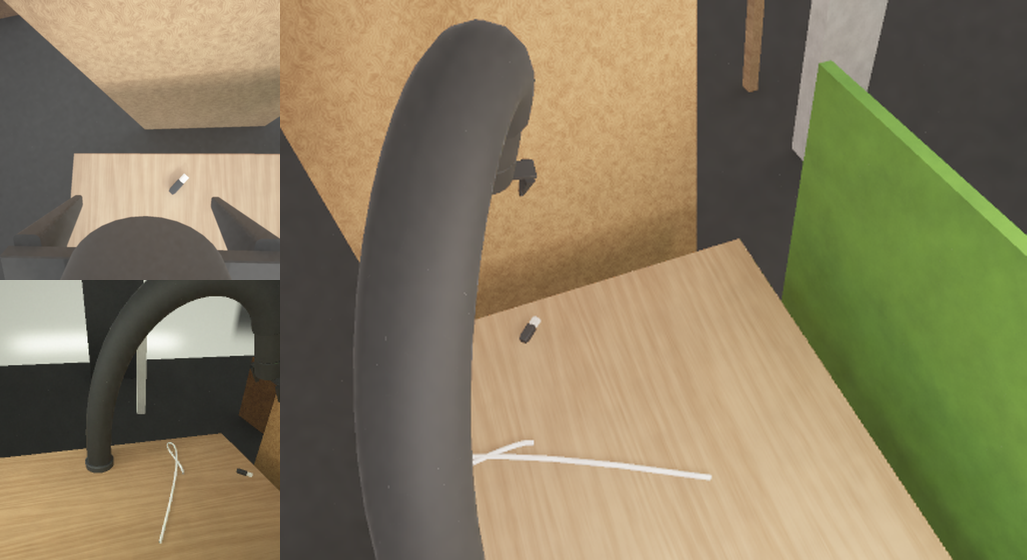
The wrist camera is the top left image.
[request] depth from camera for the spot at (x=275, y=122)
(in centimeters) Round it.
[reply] 103 cm
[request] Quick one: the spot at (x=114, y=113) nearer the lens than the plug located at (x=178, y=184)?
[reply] No
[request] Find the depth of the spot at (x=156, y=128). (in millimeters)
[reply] 1159 mm
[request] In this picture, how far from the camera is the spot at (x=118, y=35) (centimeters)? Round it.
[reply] 37 cm
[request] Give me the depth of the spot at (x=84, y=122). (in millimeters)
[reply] 1306 mm
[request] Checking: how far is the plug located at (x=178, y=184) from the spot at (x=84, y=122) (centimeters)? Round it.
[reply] 104 cm
